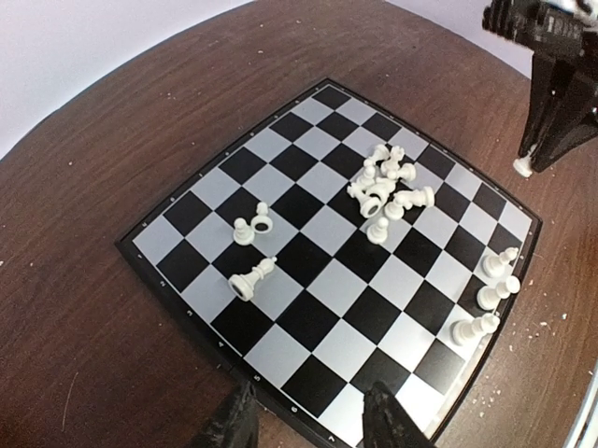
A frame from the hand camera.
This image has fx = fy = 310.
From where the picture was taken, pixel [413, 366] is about 19 cm away.
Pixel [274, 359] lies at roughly 19 cm from the camera.
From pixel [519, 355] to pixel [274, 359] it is 20 cm.
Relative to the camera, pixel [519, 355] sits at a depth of 21 cm.
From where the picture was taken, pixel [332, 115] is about 30 cm away.
